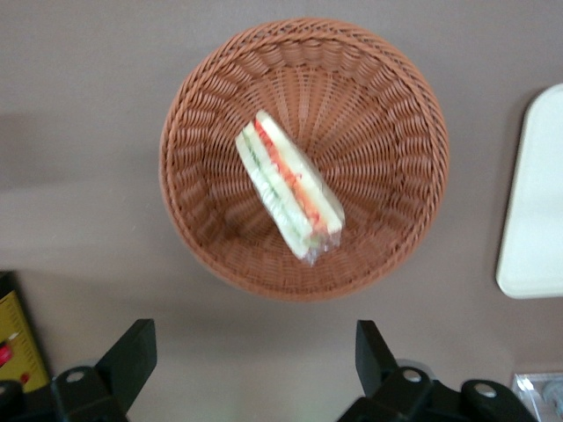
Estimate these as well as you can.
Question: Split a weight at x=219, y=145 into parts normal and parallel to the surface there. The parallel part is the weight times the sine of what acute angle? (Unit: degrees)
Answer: 1

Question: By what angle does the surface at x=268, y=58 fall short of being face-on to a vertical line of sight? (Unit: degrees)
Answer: 62

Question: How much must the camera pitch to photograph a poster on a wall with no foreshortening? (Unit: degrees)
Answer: 70

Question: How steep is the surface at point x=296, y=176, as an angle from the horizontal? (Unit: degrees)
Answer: 43

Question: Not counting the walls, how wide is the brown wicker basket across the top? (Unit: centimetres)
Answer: 27

